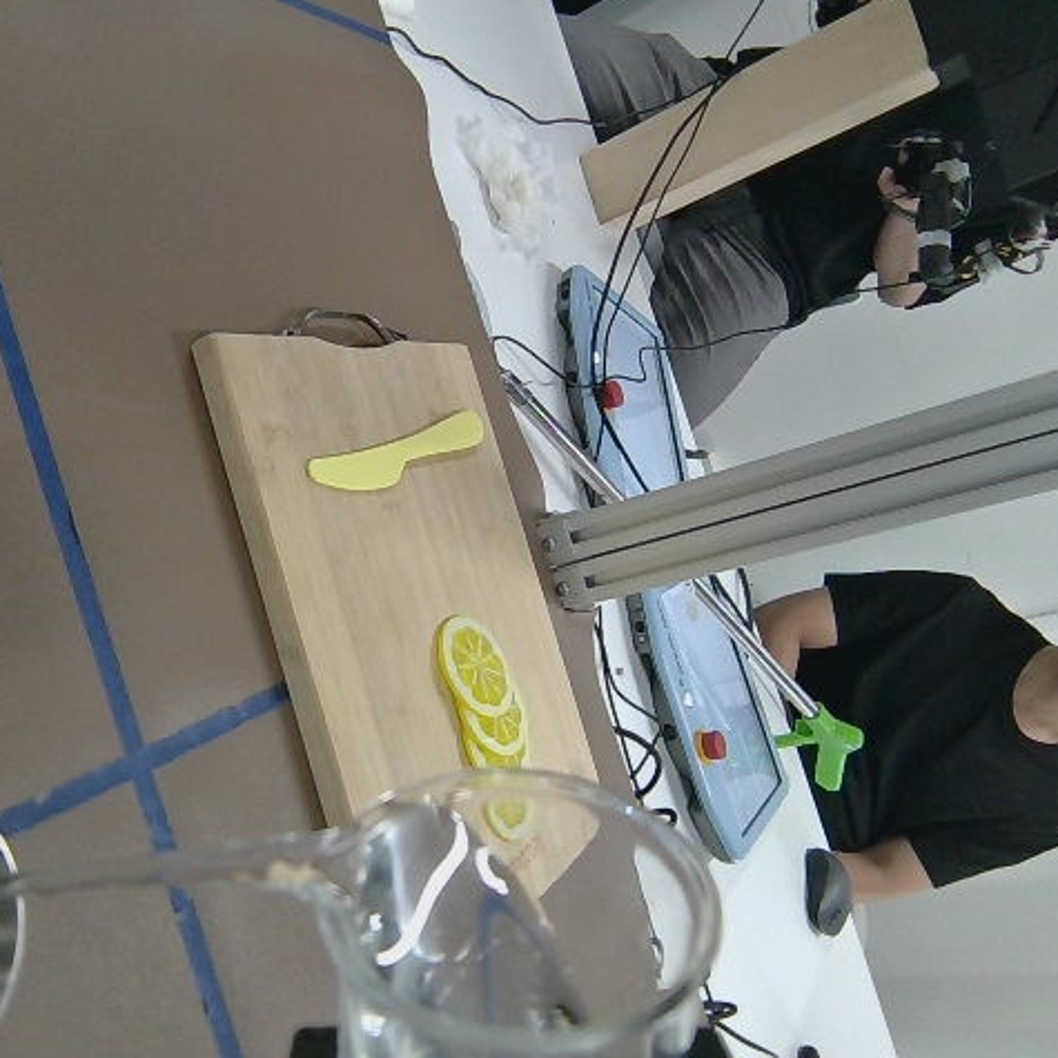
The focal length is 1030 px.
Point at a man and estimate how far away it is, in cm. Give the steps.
Position in the image: (976, 713)
Opposite edges: (928, 573), (1016, 863)
Span in the image = √((1016 - 928)² + (863 - 573)²) = 303 px
Real span ≈ 45.1 cm
Distance = focal length · real span / span in the image = 1030 · 45.1 / 303 = 153.3 cm
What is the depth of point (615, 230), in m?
1.323
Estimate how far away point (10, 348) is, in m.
0.411
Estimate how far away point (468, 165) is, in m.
1.036
